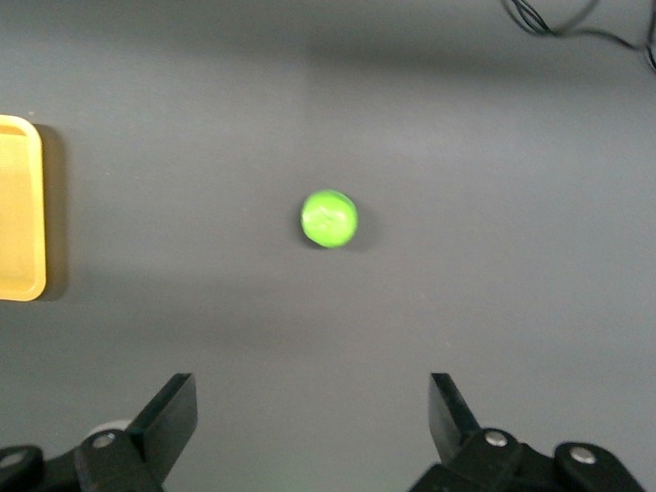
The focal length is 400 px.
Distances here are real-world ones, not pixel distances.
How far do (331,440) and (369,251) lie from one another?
31.4 centimetres

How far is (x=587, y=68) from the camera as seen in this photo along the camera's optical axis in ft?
1.740

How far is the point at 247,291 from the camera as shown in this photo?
59.9 centimetres

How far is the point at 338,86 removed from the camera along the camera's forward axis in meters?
0.545

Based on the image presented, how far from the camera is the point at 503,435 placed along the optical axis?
0.105m

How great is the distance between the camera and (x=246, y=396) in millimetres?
628

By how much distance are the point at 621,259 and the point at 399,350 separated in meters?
0.350

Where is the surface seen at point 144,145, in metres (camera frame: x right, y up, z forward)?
(-0.268, 0.147, 0.567)

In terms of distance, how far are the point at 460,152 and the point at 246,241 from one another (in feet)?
1.090

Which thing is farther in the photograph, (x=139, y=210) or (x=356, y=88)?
(x=139, y=210)

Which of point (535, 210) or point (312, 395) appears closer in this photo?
point (535, 210)

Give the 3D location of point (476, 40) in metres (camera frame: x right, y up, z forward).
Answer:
(0.196, 0.279, 0.529)

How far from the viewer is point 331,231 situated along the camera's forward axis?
51.7 cm

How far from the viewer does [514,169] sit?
0.556 metres

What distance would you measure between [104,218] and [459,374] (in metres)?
0.588

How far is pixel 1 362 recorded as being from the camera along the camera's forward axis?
0.632 meters

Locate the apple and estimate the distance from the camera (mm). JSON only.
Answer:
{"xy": [330, 218], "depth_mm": 514}

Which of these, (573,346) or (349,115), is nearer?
(349,115)
